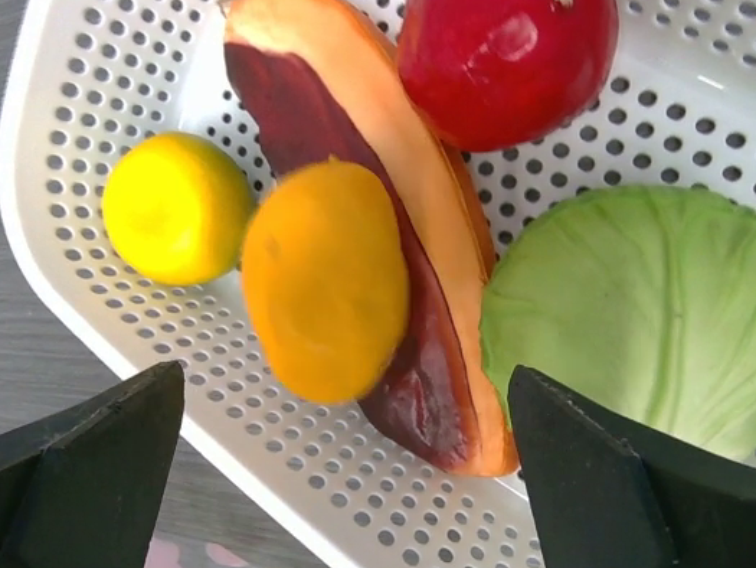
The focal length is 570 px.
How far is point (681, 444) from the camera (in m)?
0.093
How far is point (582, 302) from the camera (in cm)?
16.3
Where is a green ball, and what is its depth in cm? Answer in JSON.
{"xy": [647, 313], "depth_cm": 15.4}
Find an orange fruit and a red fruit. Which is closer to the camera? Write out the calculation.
Orange fruit: at (321, 276), depth ~ 20.1 cm
Red fruit: at (503, 39), depth ~ 17.4 cm
Depths: 17.4 < 20.1
Closer to the camera: red fruit
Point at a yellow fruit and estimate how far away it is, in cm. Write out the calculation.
Location: (176, 206)
Opposite edges: (151, 280), (199, 137)
Apparent span = sqrt((199 - 151)**2 + (280 - 137)**2) = 151 px
Real span ~ 7.1 cm
Distance = focal length * real span / apparent span = 570 * 7.1 / 151 = 26.8 cm
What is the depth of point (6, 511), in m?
0.074
